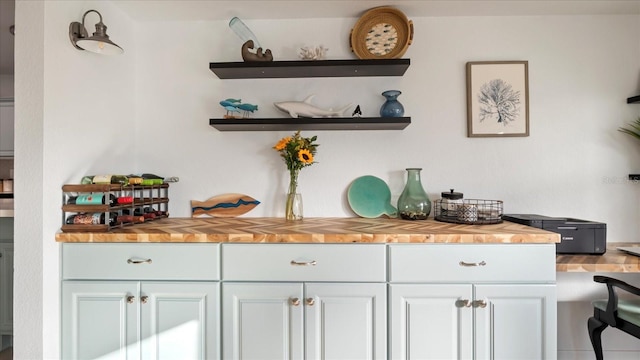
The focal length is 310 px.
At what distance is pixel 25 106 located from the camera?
1446mm

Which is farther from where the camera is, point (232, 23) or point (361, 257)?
point (232, 23)

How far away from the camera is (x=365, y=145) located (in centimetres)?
207

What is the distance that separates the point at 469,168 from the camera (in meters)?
2.04

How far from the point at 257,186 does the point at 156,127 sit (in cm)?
81

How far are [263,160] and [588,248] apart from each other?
1.95m

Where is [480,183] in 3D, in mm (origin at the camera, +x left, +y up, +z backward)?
(-1071, -23, -2043)

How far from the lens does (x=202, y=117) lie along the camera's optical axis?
2.10 metres

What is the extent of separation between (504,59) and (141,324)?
2634mm

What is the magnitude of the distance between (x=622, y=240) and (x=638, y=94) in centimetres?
96

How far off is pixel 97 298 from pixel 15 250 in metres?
0.43

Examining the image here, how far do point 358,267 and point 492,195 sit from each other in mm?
1168

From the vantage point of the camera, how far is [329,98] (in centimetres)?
207

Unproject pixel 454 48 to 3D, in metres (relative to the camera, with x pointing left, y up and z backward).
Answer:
(-0.90, 0.88, -2.04)

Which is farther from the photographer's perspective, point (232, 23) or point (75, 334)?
point (232, 23)

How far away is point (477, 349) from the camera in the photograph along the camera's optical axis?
57.3 inches

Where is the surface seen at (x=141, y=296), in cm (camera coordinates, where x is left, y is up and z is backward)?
(87, -57, -149)

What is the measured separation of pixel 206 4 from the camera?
190 cm

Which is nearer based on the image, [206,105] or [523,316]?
[523,316]

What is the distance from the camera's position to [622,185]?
199cm

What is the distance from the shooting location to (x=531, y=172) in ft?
6.64
